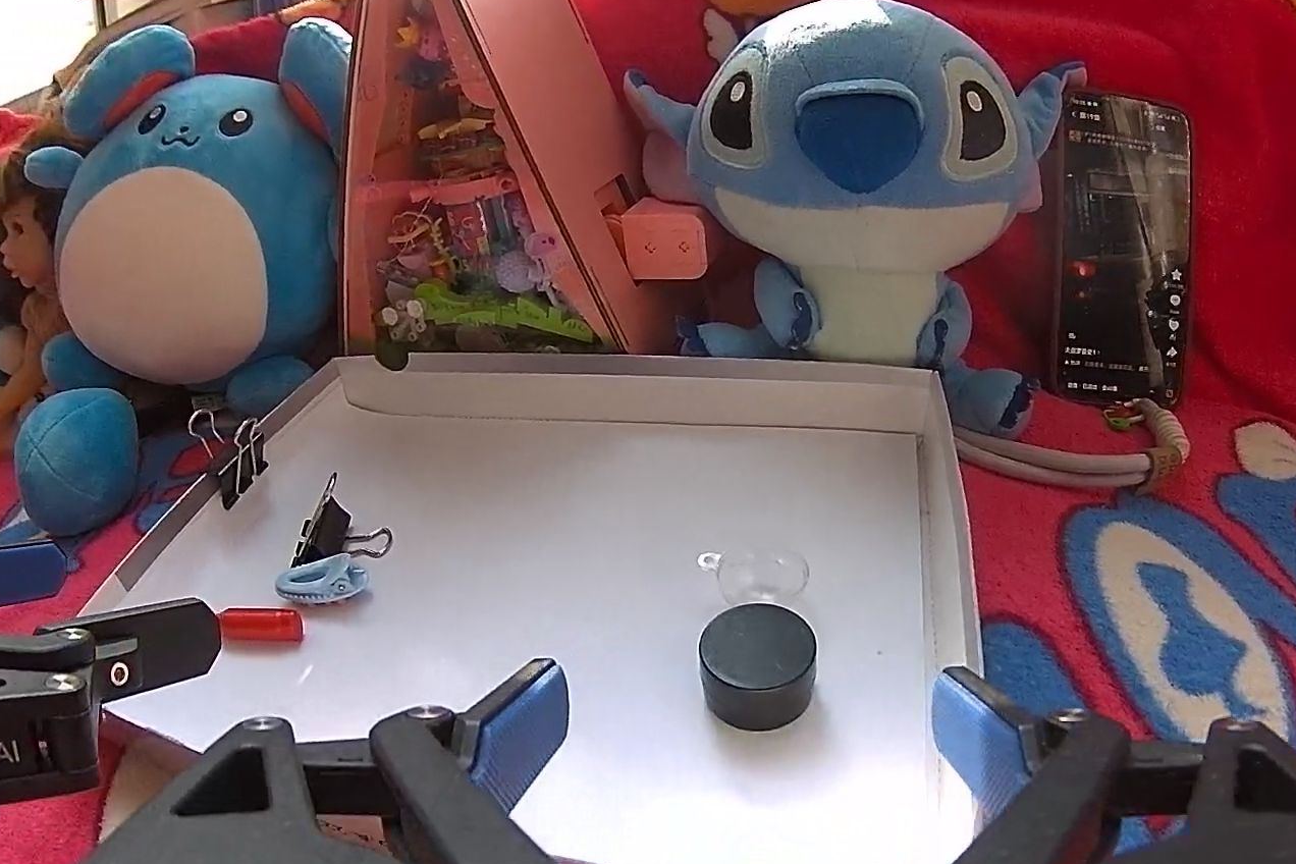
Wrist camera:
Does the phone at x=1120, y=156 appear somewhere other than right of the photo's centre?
no

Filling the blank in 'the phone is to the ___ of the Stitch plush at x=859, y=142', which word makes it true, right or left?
right

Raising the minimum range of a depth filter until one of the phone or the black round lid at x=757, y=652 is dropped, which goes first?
the black round lid

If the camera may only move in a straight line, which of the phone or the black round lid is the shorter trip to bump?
the black round lid

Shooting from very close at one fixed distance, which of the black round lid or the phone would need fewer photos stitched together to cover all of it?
the black round lid

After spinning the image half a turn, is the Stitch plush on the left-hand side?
yes

